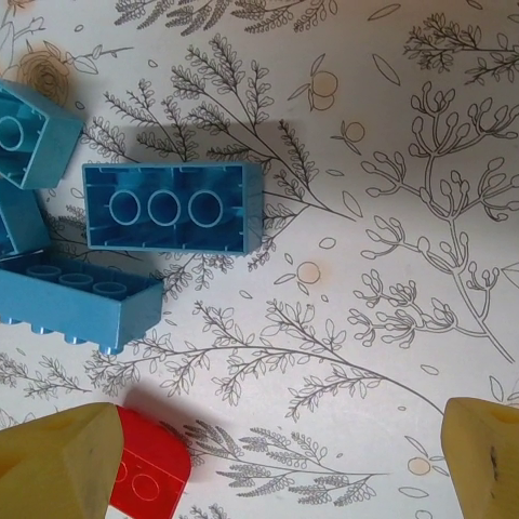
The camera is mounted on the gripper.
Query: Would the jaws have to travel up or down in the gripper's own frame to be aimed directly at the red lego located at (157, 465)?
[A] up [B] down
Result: B
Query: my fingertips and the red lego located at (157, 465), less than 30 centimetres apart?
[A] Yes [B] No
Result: A
